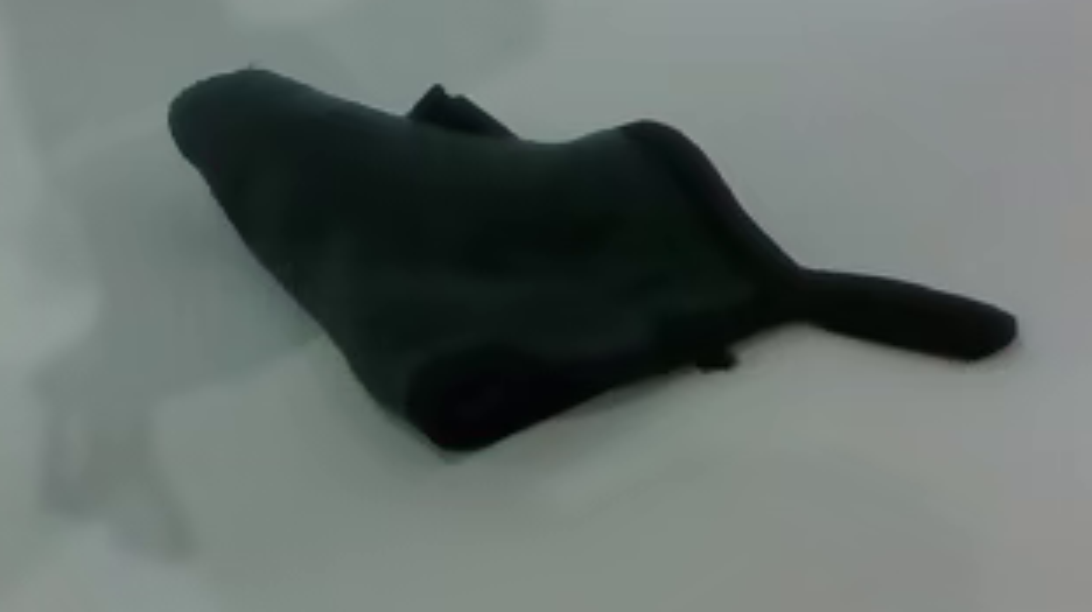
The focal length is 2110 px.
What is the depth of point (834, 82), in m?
0.501
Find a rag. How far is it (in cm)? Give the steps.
Position in the image: (509, 253)
Endpoints: (244, 238), (984, 357)
Size in pixels = √((984 − 244)² + (357 − 238)²) = 750 px
Actual size ≈ 15.9 cm
Distance = focal length × actual size ÷ size in pixels = 2110 × 15.9 ÷ 750 = 44.7 cm
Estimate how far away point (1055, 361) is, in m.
0.421
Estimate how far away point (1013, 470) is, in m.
0.401
